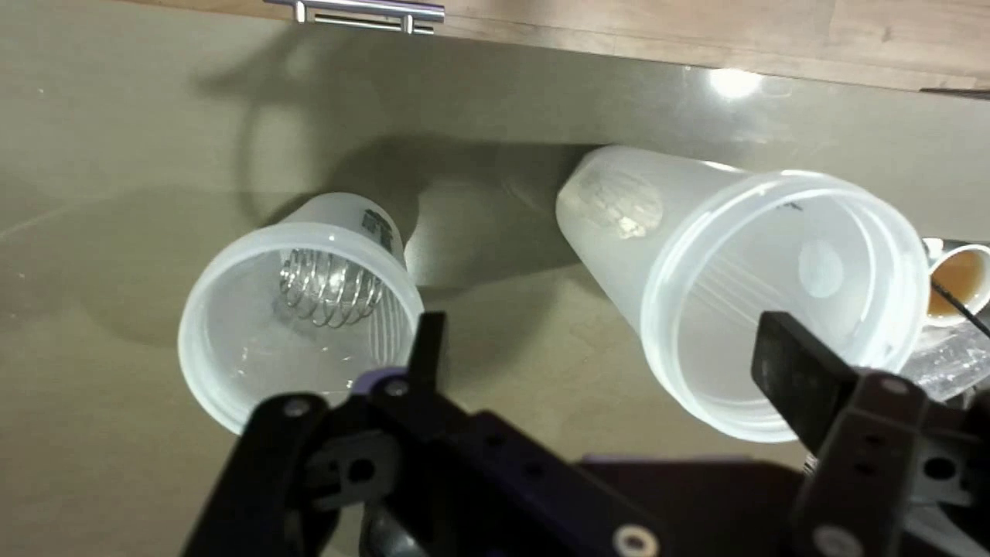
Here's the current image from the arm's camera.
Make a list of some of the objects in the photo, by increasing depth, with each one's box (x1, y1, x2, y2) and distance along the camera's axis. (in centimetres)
- translucent plastic cup: [557, 146, 928, 443]; 19.0 cm
- translucent plastic cup: [178, 193, 423, 433]; 31.9 cm
- metal spring coil: [279, 249, 384, 328]; 32.1 cm
- clear plastic wrap: [900, 322, 990, 401]; 64.3 cm

